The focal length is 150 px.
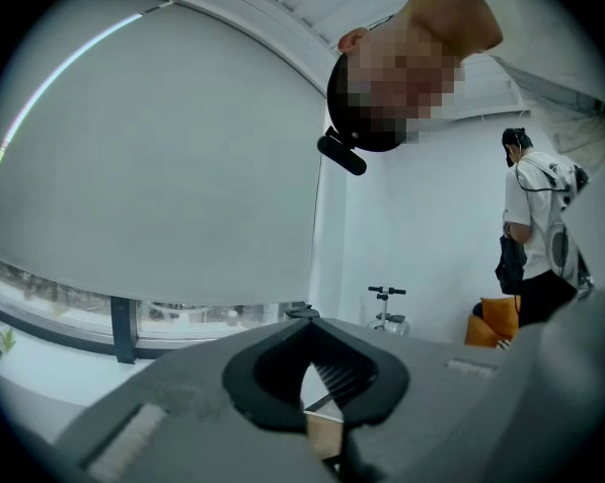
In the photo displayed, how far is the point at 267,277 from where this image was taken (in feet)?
2.326

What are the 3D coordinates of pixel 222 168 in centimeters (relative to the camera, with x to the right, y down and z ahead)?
(-34.9, -31.7, 58.3)

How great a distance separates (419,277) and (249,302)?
4.932 ft

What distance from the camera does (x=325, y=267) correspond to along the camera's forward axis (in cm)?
85.8

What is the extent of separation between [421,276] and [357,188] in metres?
1.085

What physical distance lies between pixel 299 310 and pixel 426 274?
4.279 ft

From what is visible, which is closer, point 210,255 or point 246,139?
point 210,255

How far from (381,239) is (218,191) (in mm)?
1274

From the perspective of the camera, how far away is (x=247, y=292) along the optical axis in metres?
0.637

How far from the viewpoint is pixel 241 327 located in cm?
79.9

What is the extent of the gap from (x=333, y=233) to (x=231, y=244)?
0.549 m

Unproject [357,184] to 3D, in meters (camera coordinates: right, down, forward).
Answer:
(0.376, -0.391, 0.977)

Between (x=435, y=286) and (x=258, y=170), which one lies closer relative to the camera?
(x=258, y=170)

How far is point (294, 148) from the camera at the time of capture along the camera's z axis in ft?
2.878

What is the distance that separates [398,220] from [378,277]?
0.748m

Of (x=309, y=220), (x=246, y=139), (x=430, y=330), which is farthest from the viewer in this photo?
(x=430, y=330)

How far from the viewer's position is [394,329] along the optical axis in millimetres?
785

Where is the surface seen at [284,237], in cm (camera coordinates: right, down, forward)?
(-9.6, -2.1, 79.4)

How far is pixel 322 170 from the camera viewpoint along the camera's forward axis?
40.40 inches

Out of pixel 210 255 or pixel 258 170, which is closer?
pixel 210 255

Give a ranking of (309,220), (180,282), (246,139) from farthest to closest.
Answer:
(309,220) > (246,139) > (180,282)

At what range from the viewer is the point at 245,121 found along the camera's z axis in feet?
2.131

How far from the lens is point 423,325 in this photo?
3.652 ft
